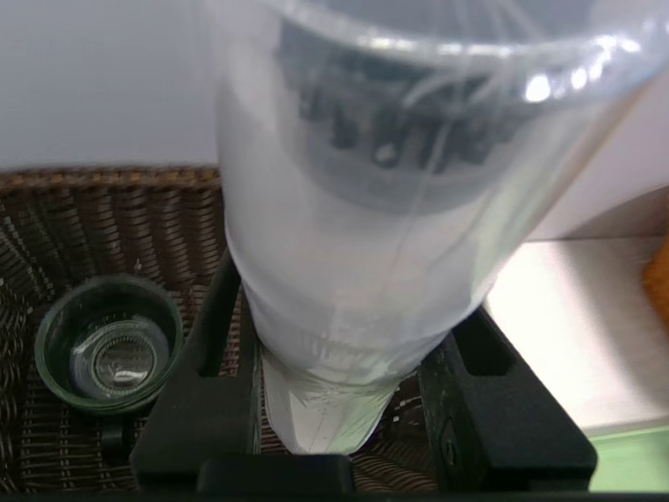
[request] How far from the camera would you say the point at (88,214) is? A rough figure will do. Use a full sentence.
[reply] Measured from the camera, the point at (88,214) is 0.25 m away.
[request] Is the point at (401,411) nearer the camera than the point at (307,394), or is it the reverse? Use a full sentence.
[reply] Out of the point at (401,411) and the point at (307,394), closest to the camera is the point at (307,394).
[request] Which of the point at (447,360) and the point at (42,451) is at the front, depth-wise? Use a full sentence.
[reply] Between the point at (42,451) and the point at (447,360), the nearer to the camera turns out to be the point at (447,360).
